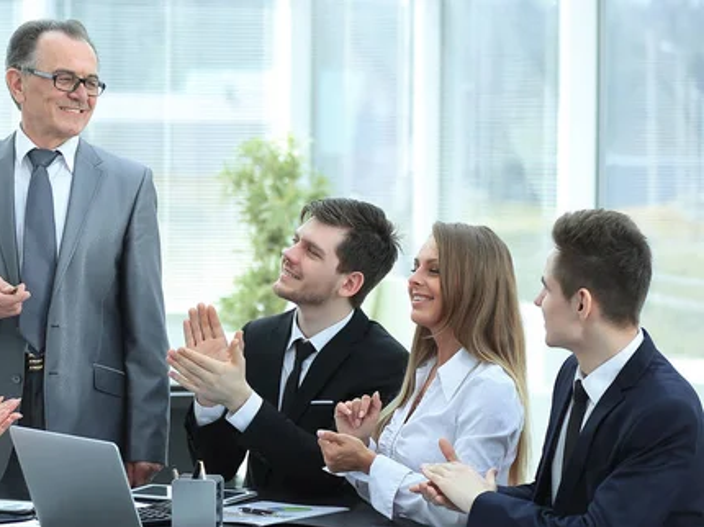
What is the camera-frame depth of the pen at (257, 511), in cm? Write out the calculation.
Opposite edges: (242, 509), (272, 513)
Actual size across the view ≈ 6.8 cm
Apparent size = √((272 − 242)² + (513 − 509)²) = 30 px
Focal length ≈ 2330 px
Depth = focal length × actual size / apparent size = 2330 × 6.8 / 30 = 528.1 cm
